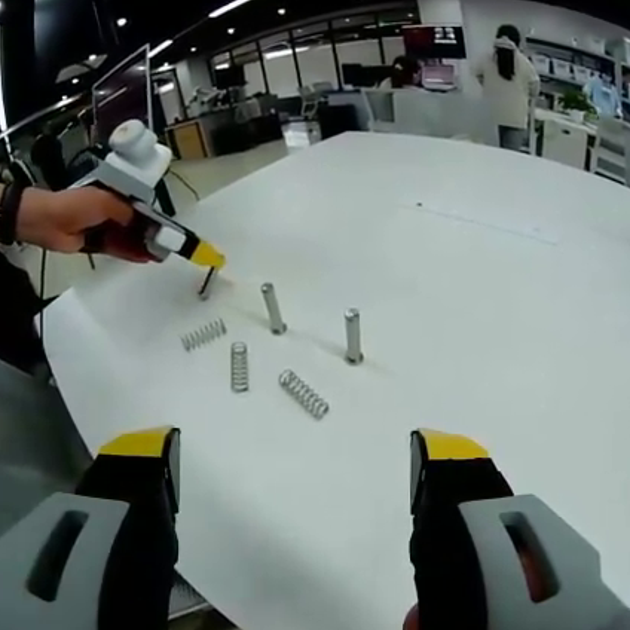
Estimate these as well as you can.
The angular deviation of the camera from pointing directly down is 48 degrees.
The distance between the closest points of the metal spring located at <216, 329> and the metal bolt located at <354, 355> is 14cm.
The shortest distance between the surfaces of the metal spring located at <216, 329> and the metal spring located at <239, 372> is 3cm.
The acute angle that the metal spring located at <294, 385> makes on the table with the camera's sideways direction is 49 degrees.
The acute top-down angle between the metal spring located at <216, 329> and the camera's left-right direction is 35 degrees.
